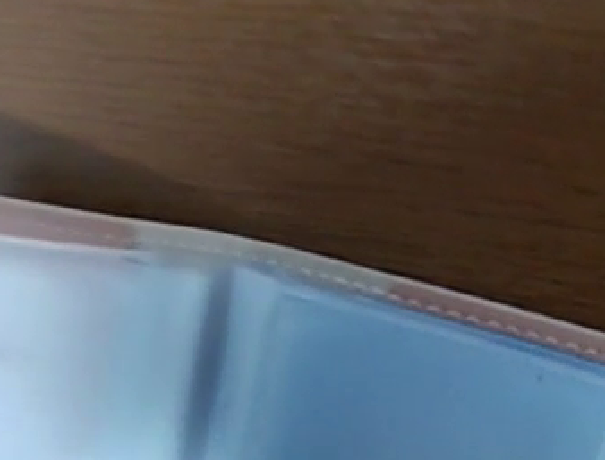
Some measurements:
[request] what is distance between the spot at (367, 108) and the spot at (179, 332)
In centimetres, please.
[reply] about 4.6 cm
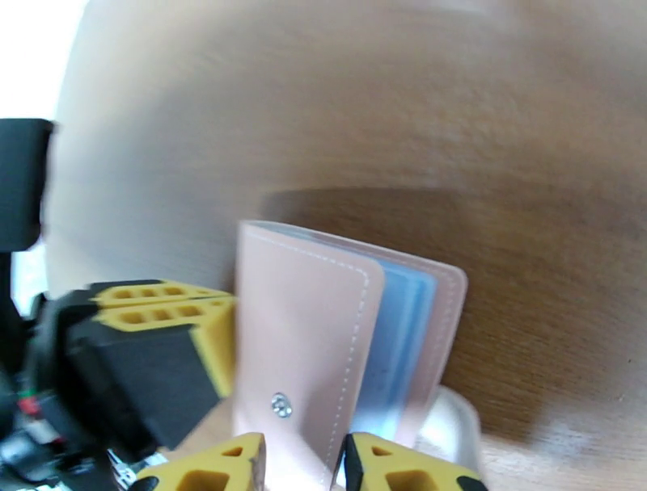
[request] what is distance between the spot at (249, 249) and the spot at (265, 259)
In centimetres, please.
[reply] about 1.1 cm
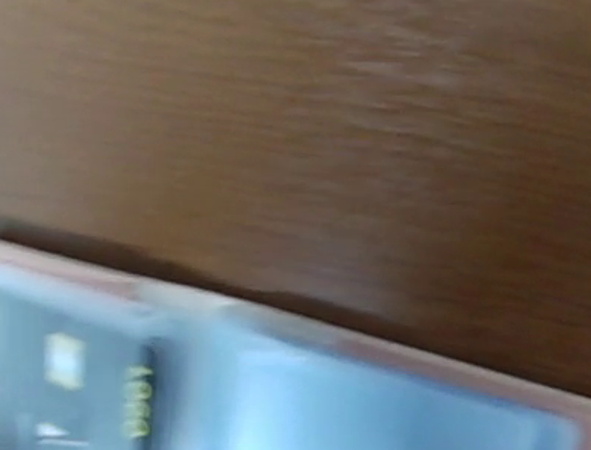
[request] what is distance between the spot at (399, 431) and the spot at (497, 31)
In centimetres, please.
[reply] about 7.5 cm
